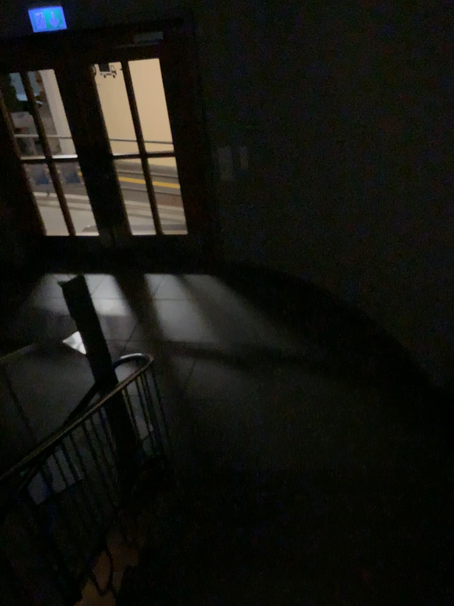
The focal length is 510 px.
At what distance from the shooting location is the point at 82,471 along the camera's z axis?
2.46m

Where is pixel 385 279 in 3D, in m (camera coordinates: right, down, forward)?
(1.25, -0.13, 3.97)

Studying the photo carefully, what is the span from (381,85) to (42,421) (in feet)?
11.2

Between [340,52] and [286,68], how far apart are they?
0.56 metres

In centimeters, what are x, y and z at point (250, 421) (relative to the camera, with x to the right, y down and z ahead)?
(18, 89, 363)

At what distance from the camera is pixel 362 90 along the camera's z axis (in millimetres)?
3521

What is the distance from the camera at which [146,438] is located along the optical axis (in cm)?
348

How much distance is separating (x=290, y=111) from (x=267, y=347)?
1.97 m

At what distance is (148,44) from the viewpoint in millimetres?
4582

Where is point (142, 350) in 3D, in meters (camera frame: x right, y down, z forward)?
(-0.73, 0.46, 4.39)

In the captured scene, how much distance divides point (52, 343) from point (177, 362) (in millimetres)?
1282

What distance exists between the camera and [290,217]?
478 centimetres

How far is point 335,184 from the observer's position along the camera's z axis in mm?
4145

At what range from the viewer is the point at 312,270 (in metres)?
4.88

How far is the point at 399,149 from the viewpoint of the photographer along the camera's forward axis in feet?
11.1

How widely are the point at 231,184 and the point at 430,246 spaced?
7.25 feet

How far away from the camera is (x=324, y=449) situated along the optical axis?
3324 millimetres
